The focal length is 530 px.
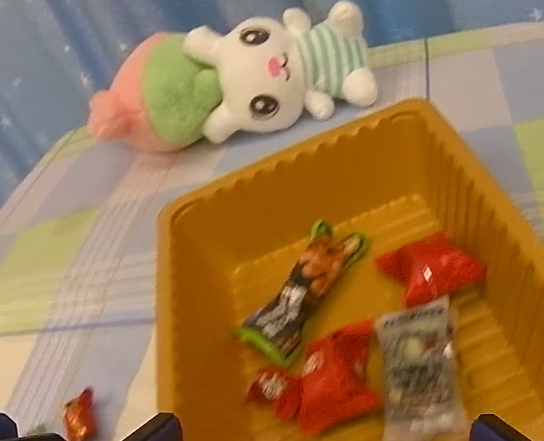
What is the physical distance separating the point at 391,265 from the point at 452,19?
46.9 centimetres

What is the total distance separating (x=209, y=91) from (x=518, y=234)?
15.35 inches

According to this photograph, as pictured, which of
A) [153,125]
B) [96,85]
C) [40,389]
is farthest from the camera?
[96,85]

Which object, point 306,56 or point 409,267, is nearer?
point 409,267

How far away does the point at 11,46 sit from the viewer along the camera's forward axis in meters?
0.86

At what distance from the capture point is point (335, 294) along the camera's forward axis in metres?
0.36

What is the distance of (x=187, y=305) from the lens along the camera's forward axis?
34.0 cm

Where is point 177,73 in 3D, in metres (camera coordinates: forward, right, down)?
(0.559, -0.101, -0.157)

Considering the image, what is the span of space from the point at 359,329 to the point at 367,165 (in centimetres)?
13.6

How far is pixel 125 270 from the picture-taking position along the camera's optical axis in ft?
1.62

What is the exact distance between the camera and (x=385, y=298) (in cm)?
34.2

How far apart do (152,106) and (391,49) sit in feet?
0.97

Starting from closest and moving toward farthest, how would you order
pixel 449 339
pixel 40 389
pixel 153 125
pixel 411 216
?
pixel 449 339 < pixel 411 216 < pixel 40 389 < pixel 153 125

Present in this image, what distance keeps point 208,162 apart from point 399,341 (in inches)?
13.96

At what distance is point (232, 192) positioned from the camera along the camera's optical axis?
39.9cm

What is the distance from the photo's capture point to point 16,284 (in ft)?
1.87

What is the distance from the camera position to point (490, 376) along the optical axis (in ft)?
0.88

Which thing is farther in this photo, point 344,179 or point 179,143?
point 179,143

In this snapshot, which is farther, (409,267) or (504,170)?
(504,170)

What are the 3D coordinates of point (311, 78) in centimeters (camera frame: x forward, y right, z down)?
(54.1, 3.8, -14.5)

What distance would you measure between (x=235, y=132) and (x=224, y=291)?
0.862 feet

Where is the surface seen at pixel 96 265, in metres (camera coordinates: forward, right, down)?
(0.523, -0.176, 0.041)

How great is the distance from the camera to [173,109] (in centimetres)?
56.1
